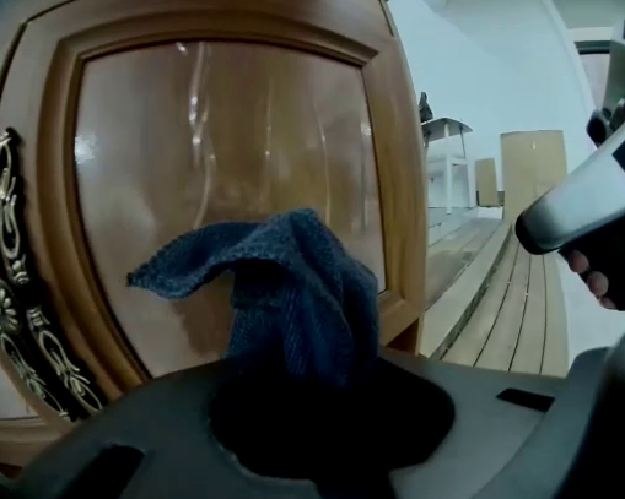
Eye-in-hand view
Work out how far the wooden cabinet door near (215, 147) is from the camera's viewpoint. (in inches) 2.9
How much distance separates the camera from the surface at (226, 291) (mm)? 99
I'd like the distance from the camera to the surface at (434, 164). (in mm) 1541
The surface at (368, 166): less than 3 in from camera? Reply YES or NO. NO
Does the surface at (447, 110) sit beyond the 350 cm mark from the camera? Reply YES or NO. NO
